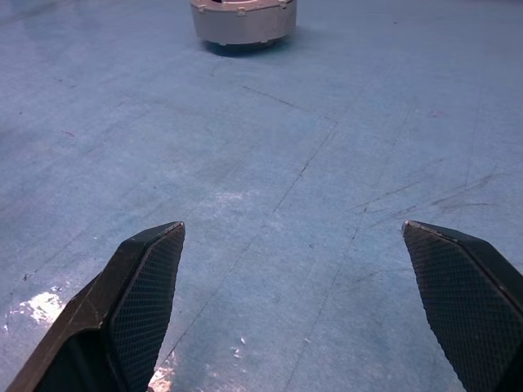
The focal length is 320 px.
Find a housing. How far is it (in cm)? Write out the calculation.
Pixel: (243, 20)
Edges: (194, 22), (295, 22)
Apparent size = 295 - 194 = 101 px
Actual size ≈ 9.0 cm
Distance = focal length × actual size / apparent size = 320 × 9.0 / 101 = 28.5 cm
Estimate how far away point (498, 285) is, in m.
0.063
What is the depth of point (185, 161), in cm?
18.4
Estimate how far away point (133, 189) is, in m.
0.168
